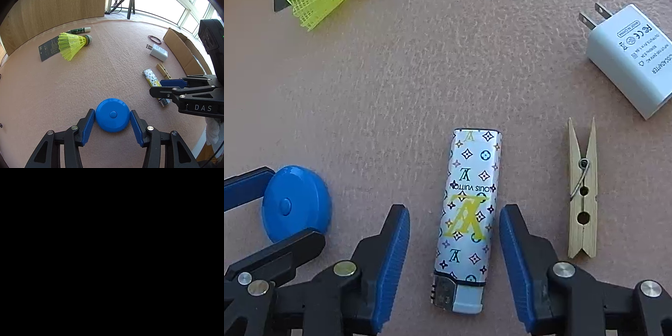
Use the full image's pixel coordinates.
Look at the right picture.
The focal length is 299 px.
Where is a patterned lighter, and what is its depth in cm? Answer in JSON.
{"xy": [470, 217], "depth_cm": 12.0}
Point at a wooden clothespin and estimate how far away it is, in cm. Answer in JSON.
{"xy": [582, 188], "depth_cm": 11.2}
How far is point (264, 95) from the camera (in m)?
0.202
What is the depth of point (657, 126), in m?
0.119
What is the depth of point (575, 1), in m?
0.151
